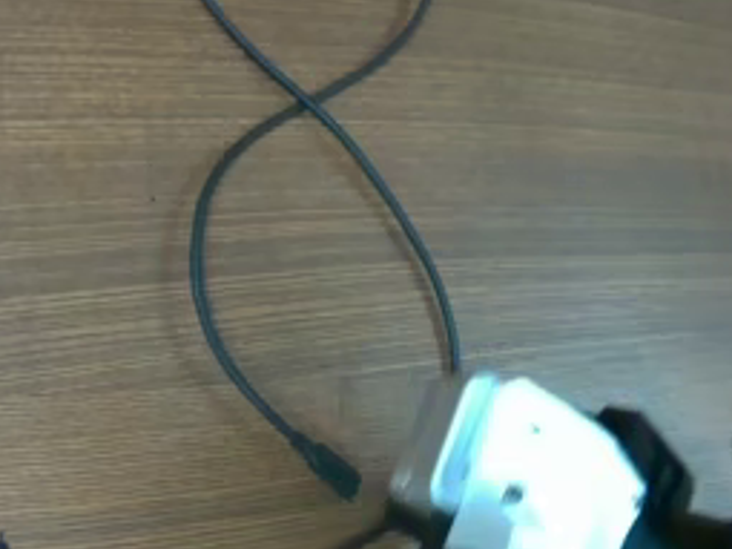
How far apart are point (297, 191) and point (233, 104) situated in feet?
0.147

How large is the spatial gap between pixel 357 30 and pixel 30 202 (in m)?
0.170

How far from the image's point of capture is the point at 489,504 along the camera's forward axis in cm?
25.6

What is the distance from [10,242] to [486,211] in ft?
0.702

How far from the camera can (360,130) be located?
1.364 ft

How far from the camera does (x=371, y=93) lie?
1.388ft

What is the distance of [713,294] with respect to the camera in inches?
19.55

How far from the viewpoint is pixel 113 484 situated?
0.338 m

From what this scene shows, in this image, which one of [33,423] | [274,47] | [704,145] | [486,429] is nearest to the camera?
[486,429]

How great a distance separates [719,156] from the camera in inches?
20.44

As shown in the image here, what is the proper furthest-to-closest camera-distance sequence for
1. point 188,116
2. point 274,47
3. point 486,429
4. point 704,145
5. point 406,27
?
point 704,145 → point 406,27 → point 274,47 → point 188,116 → point 486,429

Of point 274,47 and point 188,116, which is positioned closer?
point 188,116

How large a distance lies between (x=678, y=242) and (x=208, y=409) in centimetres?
26.9

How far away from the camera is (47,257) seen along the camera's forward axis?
0.342 meters

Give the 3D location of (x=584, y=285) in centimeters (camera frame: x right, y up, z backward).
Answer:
(10.5, -0.5, -45.8)

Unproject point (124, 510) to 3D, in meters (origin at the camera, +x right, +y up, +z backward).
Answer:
(-0.089, -0.086, -0.339)

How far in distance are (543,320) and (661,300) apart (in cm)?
7.5

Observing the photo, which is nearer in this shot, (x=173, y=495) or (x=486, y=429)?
(x=486, y=429)

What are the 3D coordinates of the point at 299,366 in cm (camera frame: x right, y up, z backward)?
(-2.8, -3.7, -38.1)

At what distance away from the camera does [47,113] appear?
1.157 ft

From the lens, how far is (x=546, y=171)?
46.1cm

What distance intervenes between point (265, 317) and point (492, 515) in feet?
0.495
